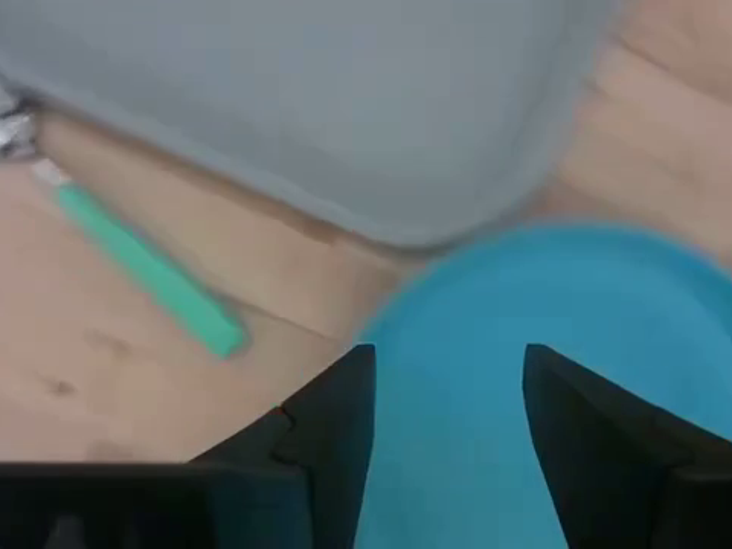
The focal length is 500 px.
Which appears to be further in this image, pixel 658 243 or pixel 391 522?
pixel 391 522

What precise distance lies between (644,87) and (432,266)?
14.5cm

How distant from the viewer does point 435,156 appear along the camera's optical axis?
0.846 ft

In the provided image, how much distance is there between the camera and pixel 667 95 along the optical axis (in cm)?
24.8

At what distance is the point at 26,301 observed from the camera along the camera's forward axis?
260 millimetres

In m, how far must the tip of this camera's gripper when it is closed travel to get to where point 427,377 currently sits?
0.154

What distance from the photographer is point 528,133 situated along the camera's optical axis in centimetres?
24.9

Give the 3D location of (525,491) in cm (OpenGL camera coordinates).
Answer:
(8.9, -12.1, -26.9)

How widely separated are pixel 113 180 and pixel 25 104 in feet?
0.178

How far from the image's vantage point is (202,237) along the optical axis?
0.257 m

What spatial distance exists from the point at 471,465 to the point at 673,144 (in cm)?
20.4

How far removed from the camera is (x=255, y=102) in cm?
25.7

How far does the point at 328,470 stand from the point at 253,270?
0.659ft

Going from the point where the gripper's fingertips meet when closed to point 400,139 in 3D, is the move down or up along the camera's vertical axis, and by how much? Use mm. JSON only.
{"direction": "up", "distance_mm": 90}

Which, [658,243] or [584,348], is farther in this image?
[584,348]

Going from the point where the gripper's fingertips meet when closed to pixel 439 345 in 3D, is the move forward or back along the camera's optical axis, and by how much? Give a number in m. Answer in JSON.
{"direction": "forward", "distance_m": 0.147}

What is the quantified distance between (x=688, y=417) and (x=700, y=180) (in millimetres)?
131

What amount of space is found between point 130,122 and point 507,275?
192 millimetres

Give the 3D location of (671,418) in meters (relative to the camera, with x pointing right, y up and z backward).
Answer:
(0.044, -0.021, -0.067)

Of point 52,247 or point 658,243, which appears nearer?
point 658,243

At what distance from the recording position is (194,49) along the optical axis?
0.834 ft

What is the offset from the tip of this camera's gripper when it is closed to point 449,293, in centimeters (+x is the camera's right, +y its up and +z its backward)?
(2.3, 1.0, -14.0)

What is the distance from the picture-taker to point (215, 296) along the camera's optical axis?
259mm

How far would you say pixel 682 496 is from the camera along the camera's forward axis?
2.07 inches

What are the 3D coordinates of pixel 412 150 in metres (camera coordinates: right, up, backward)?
(0.025, 0.065, -0.258)
